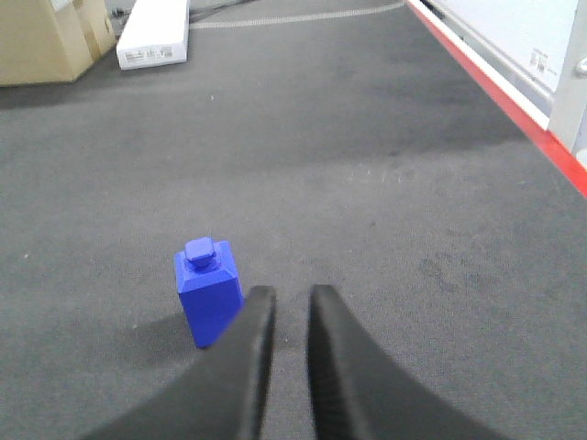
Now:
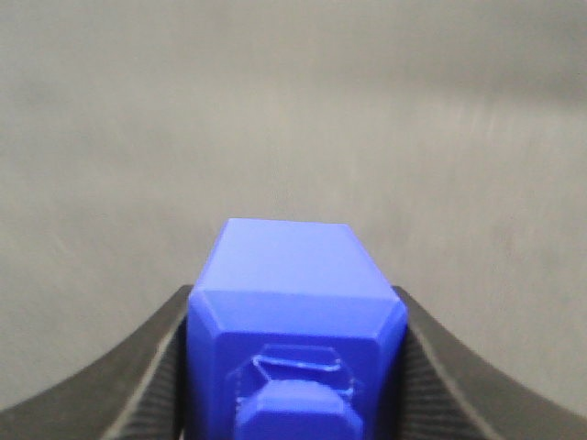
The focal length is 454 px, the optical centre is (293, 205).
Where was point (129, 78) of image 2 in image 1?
[40, 199]
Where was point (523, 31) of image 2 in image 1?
[410, 94]
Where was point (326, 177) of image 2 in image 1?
[250, 250]
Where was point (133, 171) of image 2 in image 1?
[44, 287]
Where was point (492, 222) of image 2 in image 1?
[416, 258]
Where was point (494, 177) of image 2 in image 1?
[410, 218]
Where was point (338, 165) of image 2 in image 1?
[260, 237]
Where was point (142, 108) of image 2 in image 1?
[54, 224]
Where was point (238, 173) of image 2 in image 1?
[158, 266]
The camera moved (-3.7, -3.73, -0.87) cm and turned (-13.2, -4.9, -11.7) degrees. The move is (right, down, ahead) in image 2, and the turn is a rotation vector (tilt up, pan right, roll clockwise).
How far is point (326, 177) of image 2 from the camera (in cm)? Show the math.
In image 1: (250, 250)
Lens distortion: small
With the camera's turn undone = (250, 250) rotated by (13.2, 4.9, 11.7) degrees = (291, 140)
Disparity in y = 140 - 177 = -37 px
Pixels from centre = 140 - 205 = -65 px
Depth = (focal length × move down - pixels from centre × move ahead) / disparity = (454 × (-3.73) - (-65) × (-0.87)) / (-37) = (-1693.42 - 56.55) / (-37) = -1749.97 / (-37) = 47.3 cm
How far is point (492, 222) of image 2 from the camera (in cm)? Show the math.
In image 1: (416, 258)
Lens distortion: small
With the camera's turn undone = (416, 258) rotated by (13.2, 4.9, 11.7) degrees = (455, 182)
Disparity in y = 182 - 222 = -40 px
Pixels from centre = 182 - 205 = -23 px
Depth = (focal length × move down - pixels from centre × move ahead) / disparity = (454 × (-3.73) - (-23) × (-0.87)) / (-40) = (-1693.42 - 20.01) / (-40) = -1713.43 / (-40) = 42.8 cm
